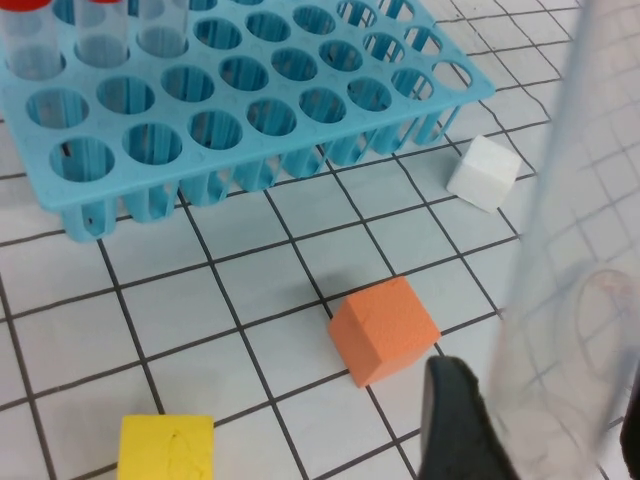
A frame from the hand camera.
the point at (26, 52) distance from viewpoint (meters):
0.28
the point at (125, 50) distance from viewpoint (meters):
0.31
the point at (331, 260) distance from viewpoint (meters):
0.35
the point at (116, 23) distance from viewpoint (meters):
0.30
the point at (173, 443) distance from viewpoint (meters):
0.24
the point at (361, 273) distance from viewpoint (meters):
0.35
